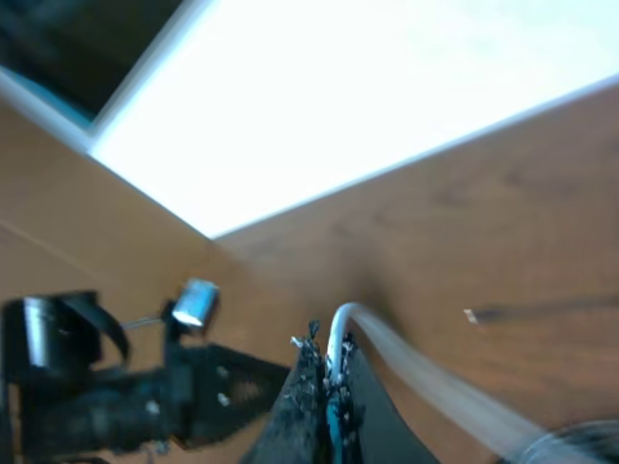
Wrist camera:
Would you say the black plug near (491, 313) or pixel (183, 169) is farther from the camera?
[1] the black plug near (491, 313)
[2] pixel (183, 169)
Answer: 2
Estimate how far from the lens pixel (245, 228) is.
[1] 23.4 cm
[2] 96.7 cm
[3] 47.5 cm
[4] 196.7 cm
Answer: 2
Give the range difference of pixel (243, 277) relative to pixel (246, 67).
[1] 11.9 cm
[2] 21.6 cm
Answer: 2
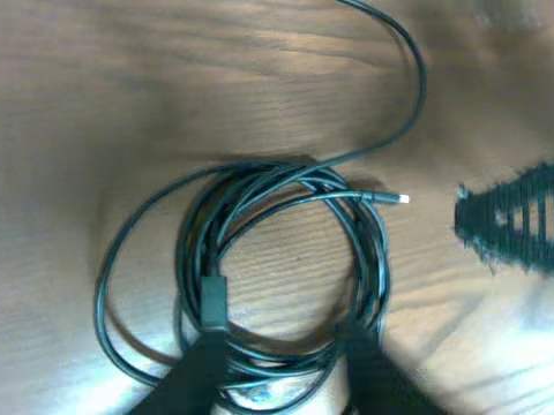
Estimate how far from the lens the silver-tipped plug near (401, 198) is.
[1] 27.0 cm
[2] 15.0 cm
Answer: 1
